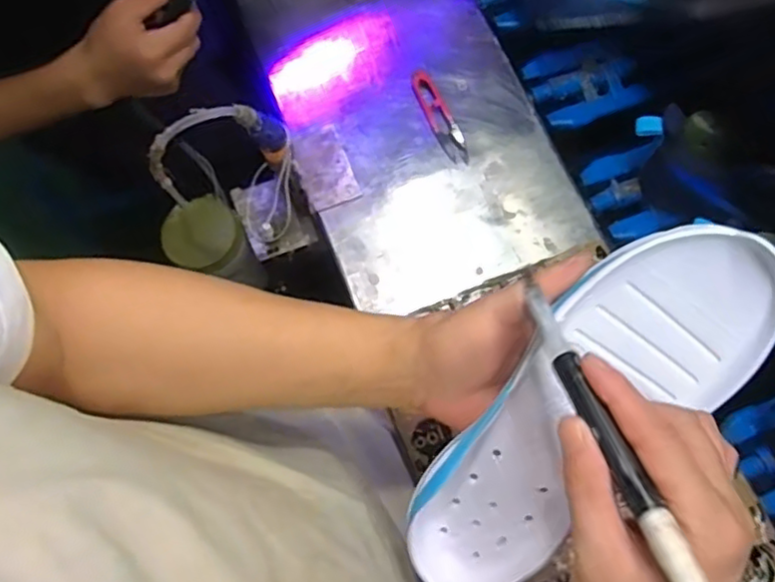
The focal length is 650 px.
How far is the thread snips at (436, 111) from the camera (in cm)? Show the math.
Opposite edges: (413, 73), (465, 164)
True span ≈ 10.3 cm
Span in the image = √((465 − 413)² + (164 − 73)²) = 105 px
Depth = focal length × true span / span in the image = 650 × 10.3 / 105 = 63.8 cm
